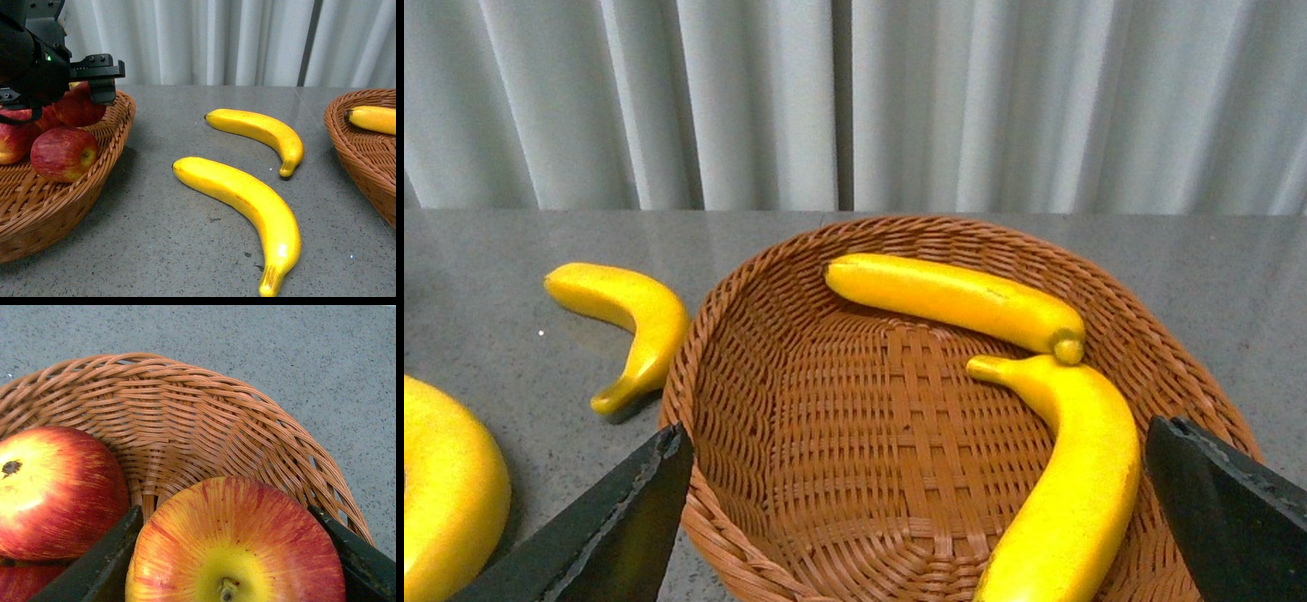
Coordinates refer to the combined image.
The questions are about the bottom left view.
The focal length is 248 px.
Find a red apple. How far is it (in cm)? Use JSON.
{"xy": [247, 534], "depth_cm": 6.7}
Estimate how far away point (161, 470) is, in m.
0.181
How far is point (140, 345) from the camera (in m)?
0.243
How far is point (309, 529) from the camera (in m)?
0.069
